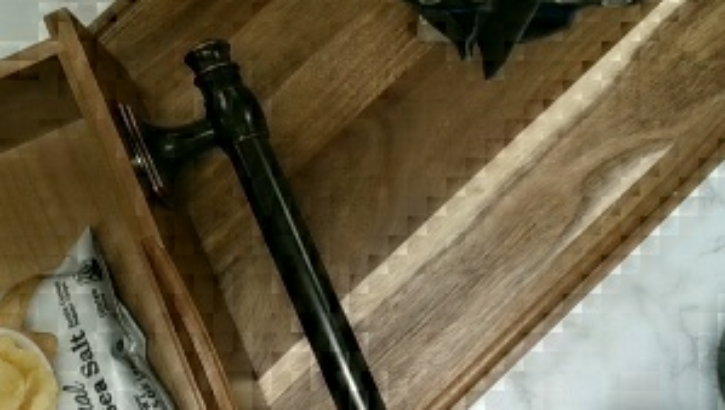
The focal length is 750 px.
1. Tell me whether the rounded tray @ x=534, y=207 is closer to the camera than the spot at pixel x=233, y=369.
No.
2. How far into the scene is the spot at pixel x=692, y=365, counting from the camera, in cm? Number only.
44.2
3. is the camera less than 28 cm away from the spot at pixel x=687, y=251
No.
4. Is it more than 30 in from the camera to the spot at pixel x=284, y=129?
No.
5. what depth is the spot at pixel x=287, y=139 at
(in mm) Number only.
444
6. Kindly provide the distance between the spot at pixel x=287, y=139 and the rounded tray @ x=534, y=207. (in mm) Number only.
150
